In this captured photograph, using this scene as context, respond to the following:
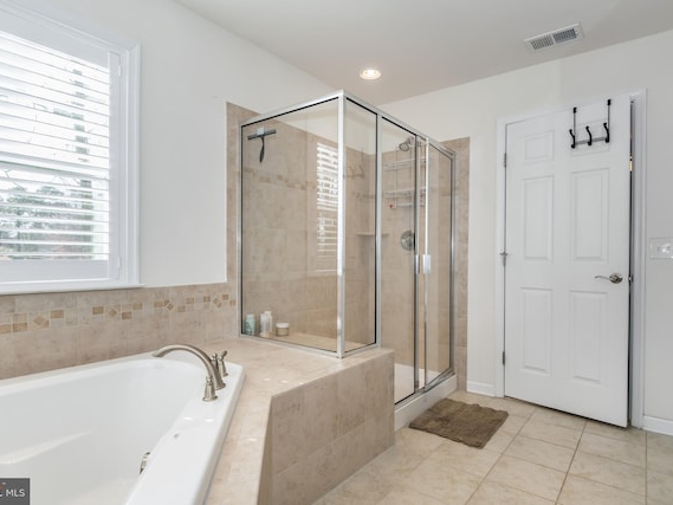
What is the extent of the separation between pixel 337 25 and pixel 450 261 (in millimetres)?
1934

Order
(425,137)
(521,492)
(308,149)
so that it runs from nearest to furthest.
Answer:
(521,492) < (308,149) < (425,137)

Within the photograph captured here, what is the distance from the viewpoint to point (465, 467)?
83.4 inches

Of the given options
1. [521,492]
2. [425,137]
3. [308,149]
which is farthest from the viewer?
[425,137]

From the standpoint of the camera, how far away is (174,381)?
70.7 inches

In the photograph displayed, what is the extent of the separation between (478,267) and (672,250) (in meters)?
1.19

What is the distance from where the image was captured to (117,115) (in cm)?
198

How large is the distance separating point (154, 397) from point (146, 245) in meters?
0.78

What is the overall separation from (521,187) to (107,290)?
2.82m

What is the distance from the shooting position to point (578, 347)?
110 inches

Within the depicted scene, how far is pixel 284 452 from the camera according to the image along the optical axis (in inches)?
63.4

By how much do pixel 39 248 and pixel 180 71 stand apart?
1.22 metres

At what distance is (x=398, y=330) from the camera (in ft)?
8.55

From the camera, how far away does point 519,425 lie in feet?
8.70

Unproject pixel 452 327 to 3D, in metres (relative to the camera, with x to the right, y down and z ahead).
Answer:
(0.96, 0.62, 3.36)

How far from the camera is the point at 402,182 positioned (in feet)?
8.73

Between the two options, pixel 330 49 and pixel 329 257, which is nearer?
pixel 329 257

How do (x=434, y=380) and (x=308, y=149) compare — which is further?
(x=434, y=380)

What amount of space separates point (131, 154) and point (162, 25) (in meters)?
0.76

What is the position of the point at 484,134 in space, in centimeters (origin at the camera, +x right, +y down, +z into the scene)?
(118, -94, 325)

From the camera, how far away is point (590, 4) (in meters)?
2.26

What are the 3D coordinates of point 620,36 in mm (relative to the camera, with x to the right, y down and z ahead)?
(1790, -1366, 2597)

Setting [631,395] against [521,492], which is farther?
[631,395]
